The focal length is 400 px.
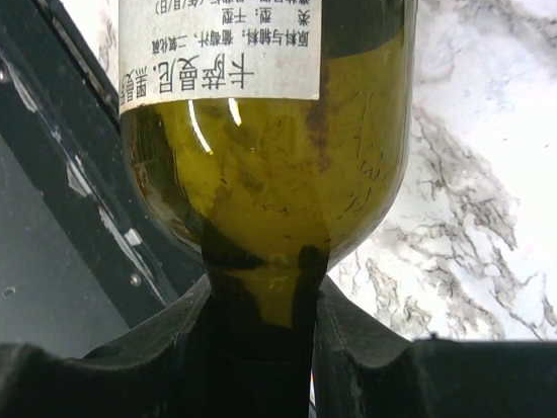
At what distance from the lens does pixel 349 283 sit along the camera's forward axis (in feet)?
1.03

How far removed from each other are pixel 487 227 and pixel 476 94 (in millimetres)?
90

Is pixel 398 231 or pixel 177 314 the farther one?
pixel 398 231

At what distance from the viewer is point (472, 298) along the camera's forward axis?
284 mm

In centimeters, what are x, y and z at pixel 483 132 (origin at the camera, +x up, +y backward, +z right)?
(5.1, -26.0, 13.5)

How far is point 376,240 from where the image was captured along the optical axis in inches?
11.84

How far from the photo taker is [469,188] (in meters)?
0.27

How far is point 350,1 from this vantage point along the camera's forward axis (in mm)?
73

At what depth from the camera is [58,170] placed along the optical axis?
39.9 cm

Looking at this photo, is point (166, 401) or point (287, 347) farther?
point (287, 347)

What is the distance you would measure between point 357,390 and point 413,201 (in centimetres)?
25.1

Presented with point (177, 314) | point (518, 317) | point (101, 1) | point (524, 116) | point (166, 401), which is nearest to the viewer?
point (166, 401)

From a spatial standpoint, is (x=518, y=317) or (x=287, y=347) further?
(x=518, y=317)

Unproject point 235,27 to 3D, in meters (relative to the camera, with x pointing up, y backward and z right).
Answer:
(0.032, -0.070, -0.008)

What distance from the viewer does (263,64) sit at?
7.1 centimetres

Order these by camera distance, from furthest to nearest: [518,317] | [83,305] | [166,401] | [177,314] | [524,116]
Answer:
[83,305]
[518,317]
[524,116]
[177,314]
[166,401]

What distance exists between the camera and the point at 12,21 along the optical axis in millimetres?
382

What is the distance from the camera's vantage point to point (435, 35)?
0.26 m

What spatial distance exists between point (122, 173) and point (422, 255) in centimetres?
27.4

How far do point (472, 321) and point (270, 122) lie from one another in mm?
276

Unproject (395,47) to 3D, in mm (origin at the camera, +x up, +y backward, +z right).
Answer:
(33, -80, 24)

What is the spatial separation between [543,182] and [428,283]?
0.336 ft

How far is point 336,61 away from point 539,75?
0.765 feet
